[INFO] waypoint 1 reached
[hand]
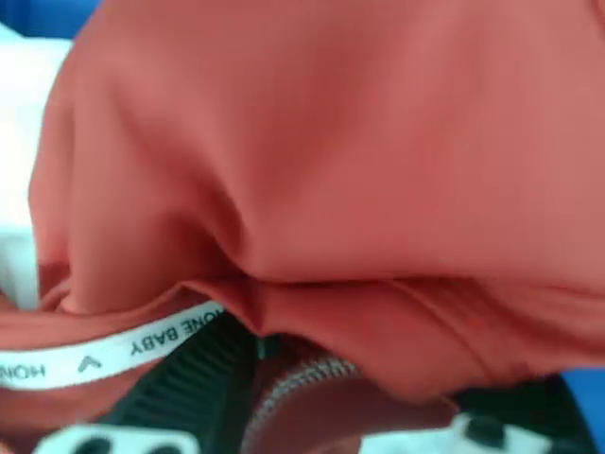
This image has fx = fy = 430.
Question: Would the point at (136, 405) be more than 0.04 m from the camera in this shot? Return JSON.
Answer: {"estimate": true}

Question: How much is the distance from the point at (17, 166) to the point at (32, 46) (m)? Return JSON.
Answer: {"estimate_m": 0.038}

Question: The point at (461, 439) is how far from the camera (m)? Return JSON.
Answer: {"estimate_m": 0.076}

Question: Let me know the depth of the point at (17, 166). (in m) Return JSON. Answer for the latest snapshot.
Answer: {"estimate_m": 0.136}

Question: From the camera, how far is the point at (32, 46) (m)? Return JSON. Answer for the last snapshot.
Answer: {"estimate_m": 0.129}

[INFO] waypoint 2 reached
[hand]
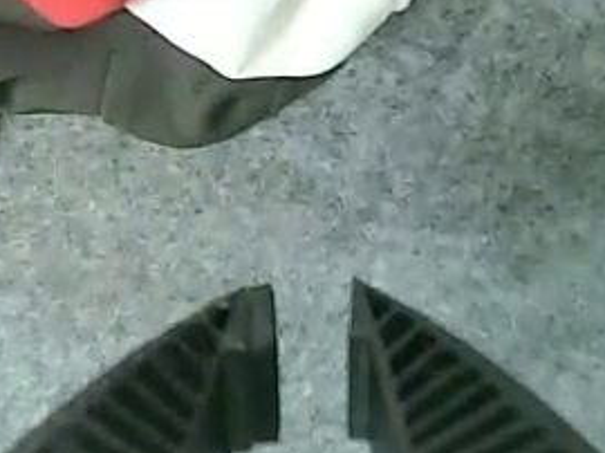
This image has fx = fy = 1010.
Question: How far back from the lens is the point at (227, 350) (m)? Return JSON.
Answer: {"estimate_m": 0.118}

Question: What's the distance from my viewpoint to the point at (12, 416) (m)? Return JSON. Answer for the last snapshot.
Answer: {"estimate_m": 0.218}

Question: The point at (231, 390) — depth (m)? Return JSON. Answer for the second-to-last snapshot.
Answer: {"estimate_m": 0.091}

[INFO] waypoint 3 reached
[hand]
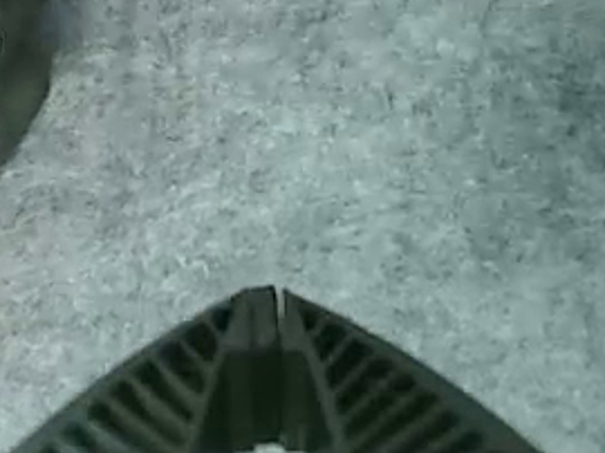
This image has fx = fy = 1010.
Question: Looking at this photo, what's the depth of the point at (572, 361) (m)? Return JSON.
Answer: {"estimate_m": 0.218}

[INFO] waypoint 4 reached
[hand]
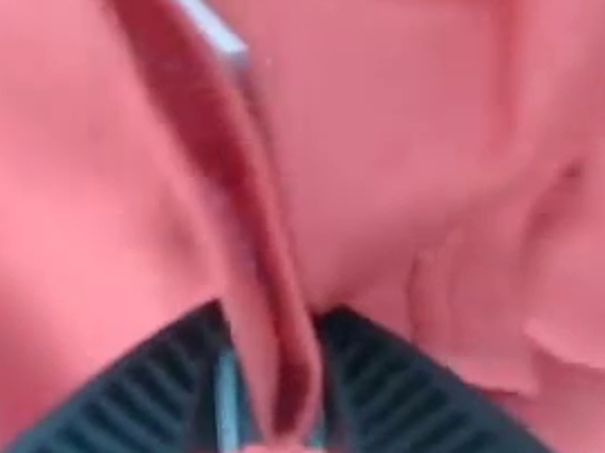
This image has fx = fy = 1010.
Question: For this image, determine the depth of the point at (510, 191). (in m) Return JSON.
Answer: {"estimate_m": 0.157}

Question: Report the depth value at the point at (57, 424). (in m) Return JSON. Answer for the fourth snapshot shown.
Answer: {"estimate_m": 0.105}

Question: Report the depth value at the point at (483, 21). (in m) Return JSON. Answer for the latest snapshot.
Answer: {"estimate_m": 0.152}

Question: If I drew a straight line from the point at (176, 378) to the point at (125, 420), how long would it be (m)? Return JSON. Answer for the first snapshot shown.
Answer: {"estimate_m": 0.013}

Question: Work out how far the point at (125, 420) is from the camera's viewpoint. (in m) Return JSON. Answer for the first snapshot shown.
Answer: {"estimate_m": 0.080}

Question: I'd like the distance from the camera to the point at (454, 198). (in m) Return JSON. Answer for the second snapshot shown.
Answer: {"estimate_m": 0.203}

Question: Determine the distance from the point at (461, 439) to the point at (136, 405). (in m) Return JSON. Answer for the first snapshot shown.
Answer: {"estimate_m": 0.061}

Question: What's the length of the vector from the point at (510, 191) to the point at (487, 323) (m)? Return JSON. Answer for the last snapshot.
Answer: {"estimate_m": 0.022}

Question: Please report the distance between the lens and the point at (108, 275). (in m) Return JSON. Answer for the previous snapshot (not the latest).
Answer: {"estimate_m": 0.237}

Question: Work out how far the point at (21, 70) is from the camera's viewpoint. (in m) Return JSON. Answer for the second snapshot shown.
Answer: {"estimate_m": 0.177}

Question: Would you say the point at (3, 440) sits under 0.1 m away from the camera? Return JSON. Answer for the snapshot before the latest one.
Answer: {"estimate": false}

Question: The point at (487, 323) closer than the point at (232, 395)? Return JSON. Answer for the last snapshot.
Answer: {"estimate": false}

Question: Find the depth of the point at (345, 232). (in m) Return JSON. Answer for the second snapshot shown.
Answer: {"estimate_m": 0.206}

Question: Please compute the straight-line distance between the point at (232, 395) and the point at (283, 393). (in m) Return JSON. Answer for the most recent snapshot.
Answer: {"estimate_m": 0.009}

